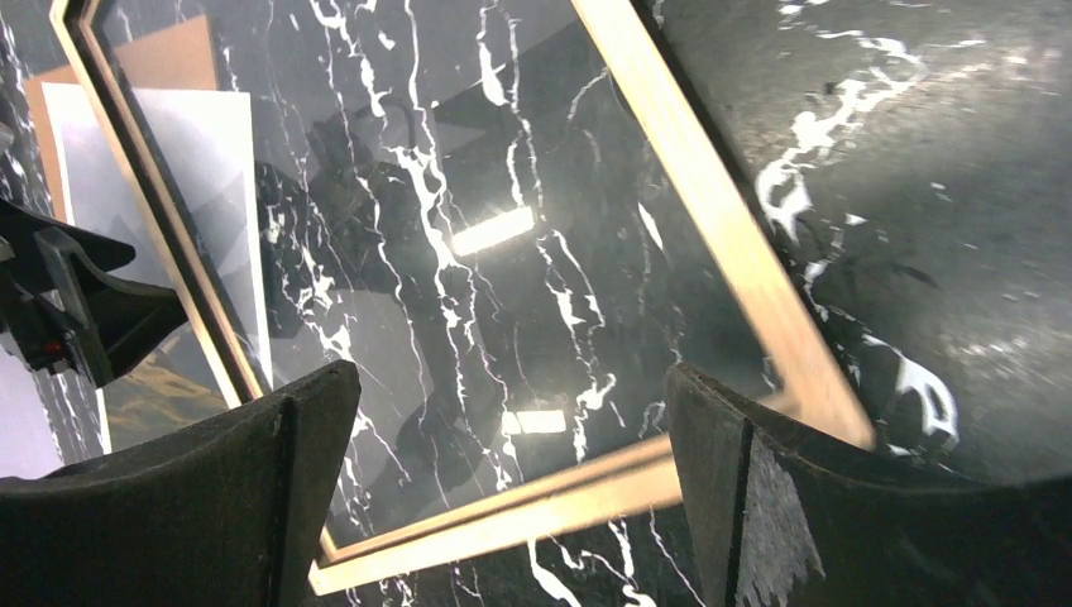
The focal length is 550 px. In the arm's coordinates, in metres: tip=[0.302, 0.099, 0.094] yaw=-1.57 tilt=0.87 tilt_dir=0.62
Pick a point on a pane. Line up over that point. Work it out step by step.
Pane: pixel (486, 264)
Going straight down, the gripper lands at: (631, 319)
Offset right in the picture ~ -0.071 m
Offset up in the picture ~ 0.017 m
Picture right, in the arm's axes = (cos(yaw), sin(yaw)) = (cos(-1.57), sin(-1.57)) = (0.001, -1.000)
Picture up, in the arm's axes = (-sin(yaw), cos(yaw)) = (1.000, 0.001)
Move = offset right * picture right + offset up * picture up = -0.071 * (0.001, -1.000) + 0.017 * (1.000, 0.001) = (0.017, 0.071) m
Goal = tip + move = (0.302, 0.099) + (0.017, 0.071) = (0.319, 0.170) m
Distance to move = sqrt(0.017**2 + 0.071**2) = 0.073 m
Lined up before moving (within 0.02 m)? 0.073 >= 0.02, so no
